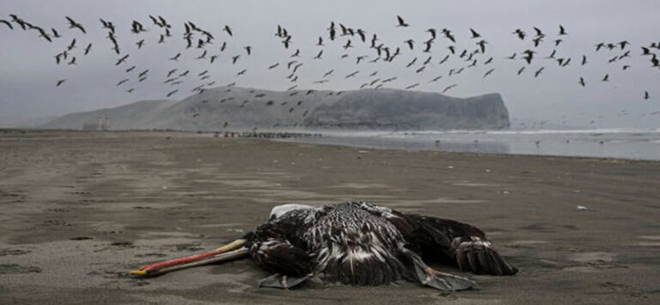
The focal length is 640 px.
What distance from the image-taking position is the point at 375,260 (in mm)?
5492

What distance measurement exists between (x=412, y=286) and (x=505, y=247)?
2381 mm

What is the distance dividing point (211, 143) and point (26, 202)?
4109cm

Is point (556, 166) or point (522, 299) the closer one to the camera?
point (522, 299)

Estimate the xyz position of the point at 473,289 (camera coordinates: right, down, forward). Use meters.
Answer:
(1.18, 1.12, 5.24)

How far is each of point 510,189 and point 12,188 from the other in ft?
35.0

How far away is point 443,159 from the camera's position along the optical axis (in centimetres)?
2767

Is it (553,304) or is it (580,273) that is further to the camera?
(580,273)

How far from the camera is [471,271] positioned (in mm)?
5938

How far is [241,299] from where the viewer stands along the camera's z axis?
16.0ft

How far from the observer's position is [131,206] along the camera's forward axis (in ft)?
34.9

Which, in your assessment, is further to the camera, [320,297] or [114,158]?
[114,158]

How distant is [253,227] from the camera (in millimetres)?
8625

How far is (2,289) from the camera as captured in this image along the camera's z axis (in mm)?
4980

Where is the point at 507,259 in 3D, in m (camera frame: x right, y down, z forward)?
(1.85, 1.11, 6.63)

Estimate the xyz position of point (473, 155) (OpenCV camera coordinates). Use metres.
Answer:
(6.95, 0.17, 30.98)

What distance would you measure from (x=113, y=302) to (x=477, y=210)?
7146 millimetres

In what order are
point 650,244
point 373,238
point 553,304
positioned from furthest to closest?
point 650,244
point 373,238
point 553,304

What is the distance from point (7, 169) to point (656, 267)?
17.7m

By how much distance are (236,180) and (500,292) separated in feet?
37.7

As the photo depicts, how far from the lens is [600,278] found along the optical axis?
5.62m

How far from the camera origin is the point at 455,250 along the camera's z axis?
6.09 m

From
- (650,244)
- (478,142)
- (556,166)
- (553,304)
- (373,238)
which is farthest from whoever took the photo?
(478,142)
